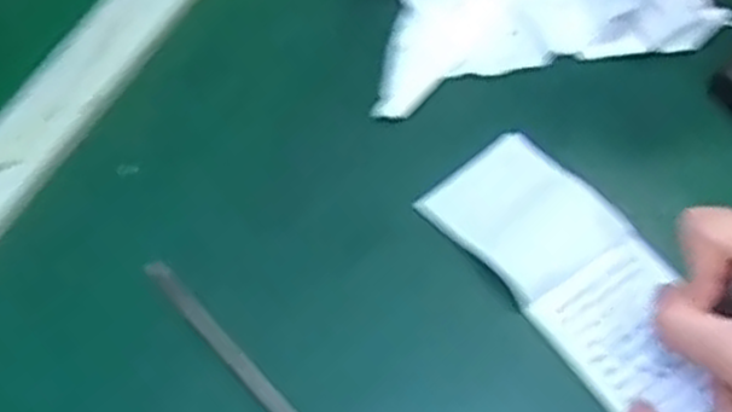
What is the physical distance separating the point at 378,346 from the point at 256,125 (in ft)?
0.436

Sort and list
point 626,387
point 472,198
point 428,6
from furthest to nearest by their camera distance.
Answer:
point 428,6 → point 472,198 → point 626,387

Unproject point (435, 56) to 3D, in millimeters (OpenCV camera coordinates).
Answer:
(38, -81, 519)

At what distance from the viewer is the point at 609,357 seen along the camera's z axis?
426mm

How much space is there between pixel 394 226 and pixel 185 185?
0.352 ft

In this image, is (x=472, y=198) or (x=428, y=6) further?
(x=428, y=6)

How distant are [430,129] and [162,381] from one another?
0.181m

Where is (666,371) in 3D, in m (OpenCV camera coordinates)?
(0.133, 0.073, 0.419)

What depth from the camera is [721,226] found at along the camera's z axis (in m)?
0.383

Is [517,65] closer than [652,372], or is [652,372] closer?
[652,372]

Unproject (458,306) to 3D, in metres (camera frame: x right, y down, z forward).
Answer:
(0.043, 0.047, 0.447)

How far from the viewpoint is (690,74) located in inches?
19.26

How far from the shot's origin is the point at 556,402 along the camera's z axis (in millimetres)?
421

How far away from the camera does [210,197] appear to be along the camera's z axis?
0.487 m

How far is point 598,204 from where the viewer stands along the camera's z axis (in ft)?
1.513

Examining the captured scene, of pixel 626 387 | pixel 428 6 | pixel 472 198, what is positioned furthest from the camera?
pixel 428 6

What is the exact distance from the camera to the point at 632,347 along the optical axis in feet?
1.400

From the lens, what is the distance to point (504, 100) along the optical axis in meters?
0.509

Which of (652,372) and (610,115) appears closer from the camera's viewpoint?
(652,372)

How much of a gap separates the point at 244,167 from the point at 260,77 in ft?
0.162

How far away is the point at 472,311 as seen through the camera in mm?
444

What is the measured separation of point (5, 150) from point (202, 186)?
11.0 cm
